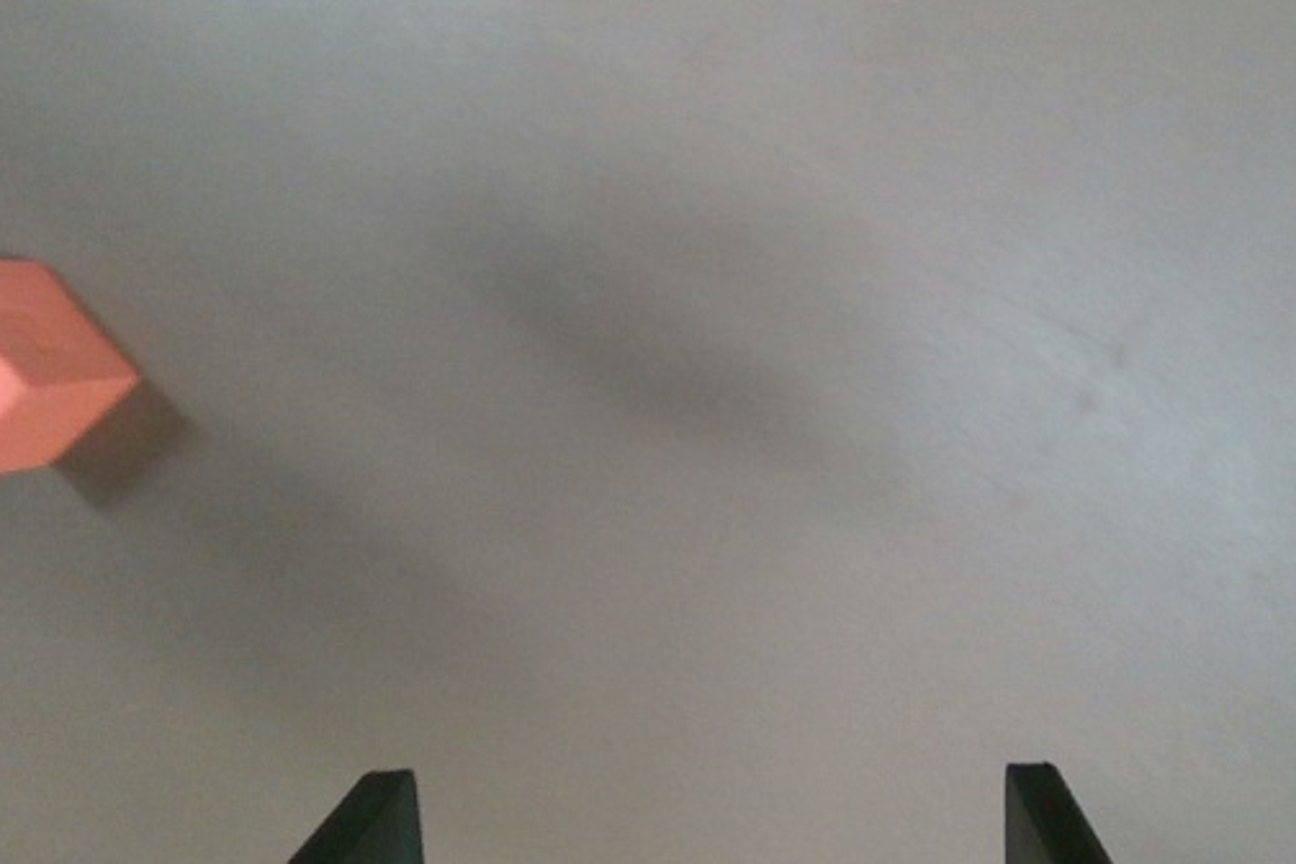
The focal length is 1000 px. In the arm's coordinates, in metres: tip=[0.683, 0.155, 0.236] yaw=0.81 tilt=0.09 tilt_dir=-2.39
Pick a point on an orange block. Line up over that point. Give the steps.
Orange block: at (39, 376)
Spot straight below the gripper: (801, 505)
Gap right in the picture ~ -0.268 m
Gap up in the picture ~ 0.058 m
Picture right, in the arm's axes = (cos(yaw), sin(yaw)) = (cos(0.81), sin(0.81)) = (0.689, 0.724)
Picture up, in the arm's axes = (-sin(yaw), cos(yaw)) = (-0.724, 0.689)
Move = gap right * picture right + gap up * picture up = -0.268 * (0.689, 0.724) + 0.058 * (-0.724, 0.689) = (-0.227, -0.154) m
New position = tip + move = (0.683, 0.155) + (-0.227, -0.154) = (0.456, 0.001) m
Length of the move = sqrt((-0.227)**2 + (-0.154)**2) = 0.274 m
Lined up already (within 0.02 m)? 0.274 >= 0.02, so no
